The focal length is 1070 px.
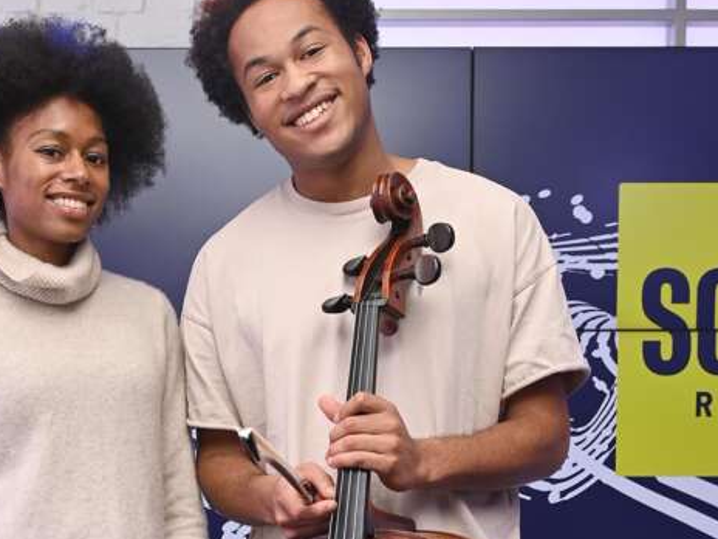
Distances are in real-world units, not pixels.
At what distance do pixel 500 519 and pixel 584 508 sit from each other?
1414 mm

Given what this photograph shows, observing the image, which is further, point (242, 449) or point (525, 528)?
point (525, 528)

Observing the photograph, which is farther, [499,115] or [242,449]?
[499,115]

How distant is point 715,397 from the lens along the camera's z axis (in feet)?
8.95

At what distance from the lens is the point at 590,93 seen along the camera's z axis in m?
2.74

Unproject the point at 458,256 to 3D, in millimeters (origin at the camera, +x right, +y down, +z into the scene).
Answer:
(128, -17, 1392)

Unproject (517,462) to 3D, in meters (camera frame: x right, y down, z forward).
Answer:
(0.19, 0.23, 1.32)

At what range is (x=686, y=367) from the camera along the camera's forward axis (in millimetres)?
2724

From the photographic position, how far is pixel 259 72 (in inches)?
55.7

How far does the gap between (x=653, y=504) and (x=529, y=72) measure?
113 cm

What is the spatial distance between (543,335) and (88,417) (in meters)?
0.58

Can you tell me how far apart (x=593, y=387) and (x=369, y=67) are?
143cm

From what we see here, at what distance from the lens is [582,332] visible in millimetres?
2705

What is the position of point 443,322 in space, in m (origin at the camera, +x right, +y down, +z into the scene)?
(0.11, 0.07, 1.37)

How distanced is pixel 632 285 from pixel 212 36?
1527 millimetres

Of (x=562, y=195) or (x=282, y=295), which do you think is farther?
(x=562, y=195)

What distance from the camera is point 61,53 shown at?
1.46 meters

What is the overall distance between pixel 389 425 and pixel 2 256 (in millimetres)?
567

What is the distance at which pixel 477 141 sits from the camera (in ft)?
8.89

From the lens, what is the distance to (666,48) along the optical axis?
2.77 metres

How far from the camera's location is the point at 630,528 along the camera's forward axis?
274 centimetres
